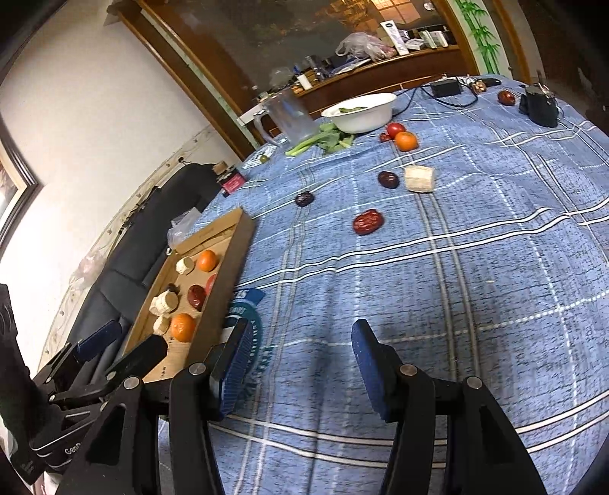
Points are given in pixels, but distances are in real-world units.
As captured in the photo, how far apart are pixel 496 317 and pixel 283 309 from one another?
18.1 cm

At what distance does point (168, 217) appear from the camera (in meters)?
1.134

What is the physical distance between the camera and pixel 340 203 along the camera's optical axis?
0.274 metres

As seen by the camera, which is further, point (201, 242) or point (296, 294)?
point (201, 242)

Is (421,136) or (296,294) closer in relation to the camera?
(296,294)

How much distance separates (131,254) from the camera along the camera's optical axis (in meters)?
0.995

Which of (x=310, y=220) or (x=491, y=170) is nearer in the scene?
(x=491, y=170)

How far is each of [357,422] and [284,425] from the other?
0.055 metres

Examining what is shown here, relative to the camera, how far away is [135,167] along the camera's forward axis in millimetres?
1131

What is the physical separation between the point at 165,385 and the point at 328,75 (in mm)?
1214

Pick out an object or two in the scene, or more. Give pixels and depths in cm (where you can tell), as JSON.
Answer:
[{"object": "clear jug", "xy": [286, 116]}, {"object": "white bowl", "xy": [362, 111], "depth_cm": 32.7}, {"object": "tomato", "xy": [395, 128], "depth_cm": 29.7}, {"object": "red date", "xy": [367, 222], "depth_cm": 21.5}, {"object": "cabled adapter", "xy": [446, 88], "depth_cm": 32.7}]

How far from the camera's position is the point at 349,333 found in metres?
0.167

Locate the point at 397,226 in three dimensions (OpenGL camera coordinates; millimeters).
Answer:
(92, 34, -207)

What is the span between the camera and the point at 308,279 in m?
0.225

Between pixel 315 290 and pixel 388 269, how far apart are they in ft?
0.223

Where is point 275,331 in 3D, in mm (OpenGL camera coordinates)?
(-23, -63, -207)

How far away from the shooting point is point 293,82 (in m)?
1.018

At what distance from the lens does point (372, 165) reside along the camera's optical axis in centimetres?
29.3
